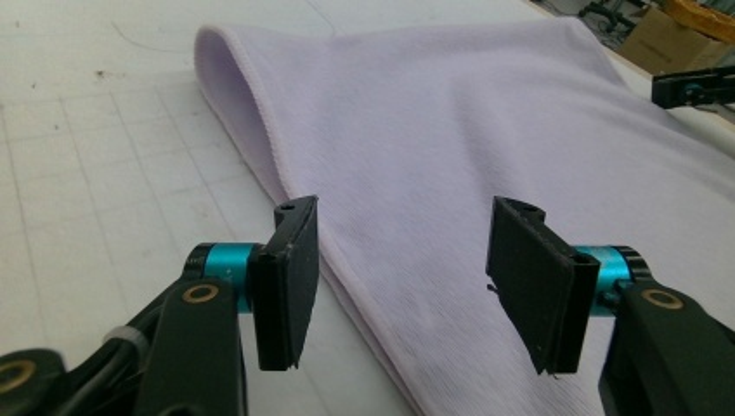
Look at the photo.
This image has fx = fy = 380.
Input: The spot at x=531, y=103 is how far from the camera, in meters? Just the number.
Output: 0.28
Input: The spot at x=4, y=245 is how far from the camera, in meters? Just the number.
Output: 0.12
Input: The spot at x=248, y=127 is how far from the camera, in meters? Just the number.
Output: 0.19
